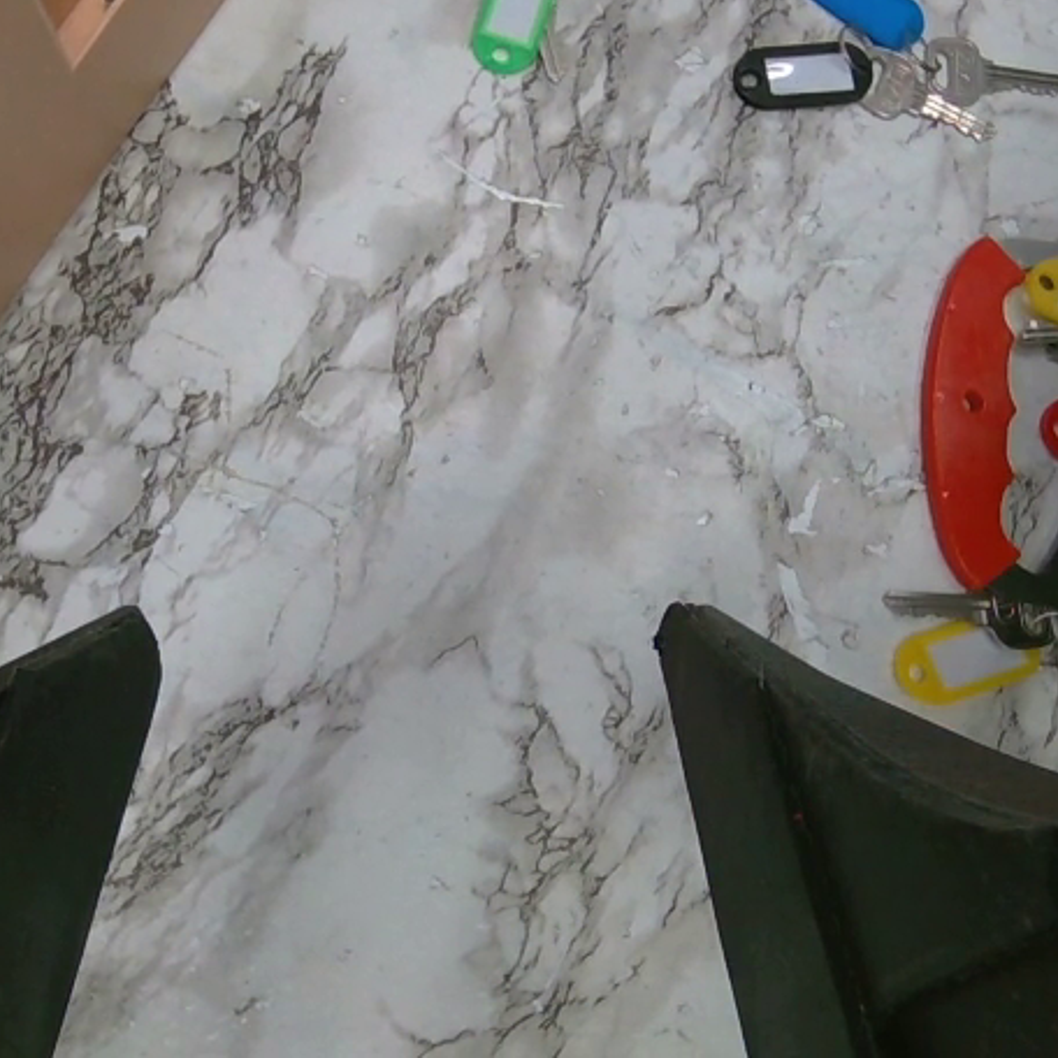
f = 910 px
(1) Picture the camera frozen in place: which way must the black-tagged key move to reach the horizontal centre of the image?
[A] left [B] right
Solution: A
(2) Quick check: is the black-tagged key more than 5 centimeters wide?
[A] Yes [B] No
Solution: B
